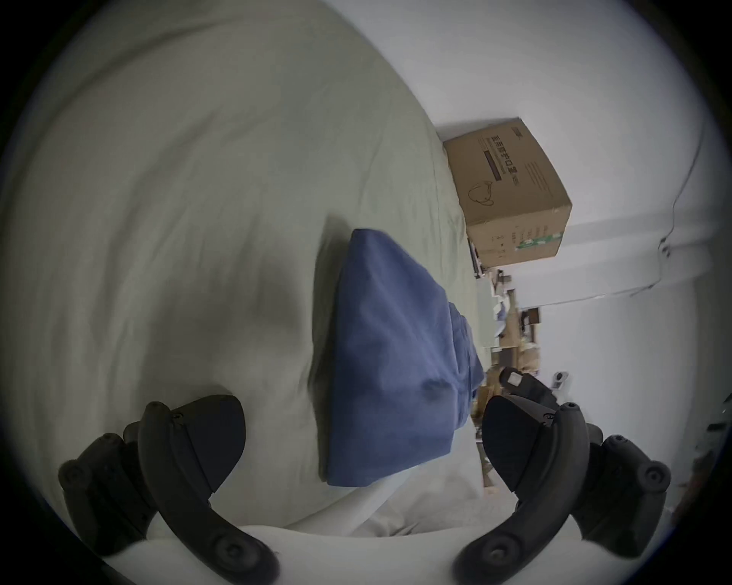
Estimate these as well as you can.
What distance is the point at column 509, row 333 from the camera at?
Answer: 1.56 metres
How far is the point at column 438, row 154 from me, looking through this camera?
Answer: 0.67 metres
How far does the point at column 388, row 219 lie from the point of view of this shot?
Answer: 0.23 metres
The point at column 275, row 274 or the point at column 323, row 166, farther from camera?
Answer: The point at column 323, row 166
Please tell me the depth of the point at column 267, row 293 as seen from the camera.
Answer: 0.11 metres
